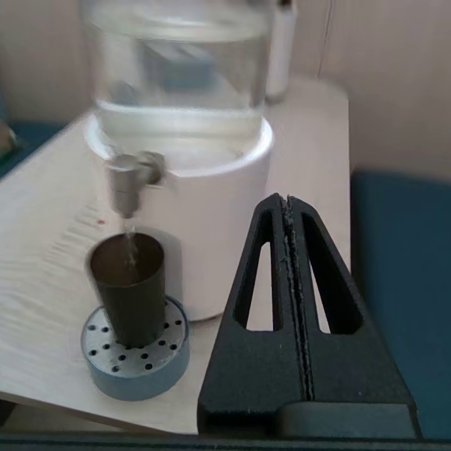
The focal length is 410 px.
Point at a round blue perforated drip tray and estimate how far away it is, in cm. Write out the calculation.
Location: (133, 364)
Opposite edges: (85, 358), (190, 343)
Size in pixels = sqrt((190 - 85)**2 + (358 - 343)**2) = 106 px
True size ~ 11.5 cm
Distance from the camera = focal length * true size / size in pixels = 410 * 11.5 / 106 = 44.5 cm
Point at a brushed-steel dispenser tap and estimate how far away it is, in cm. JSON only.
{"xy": [129, 178], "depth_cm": 33.9}
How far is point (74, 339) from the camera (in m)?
0.504
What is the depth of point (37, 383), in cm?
45.8
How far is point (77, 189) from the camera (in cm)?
74.1
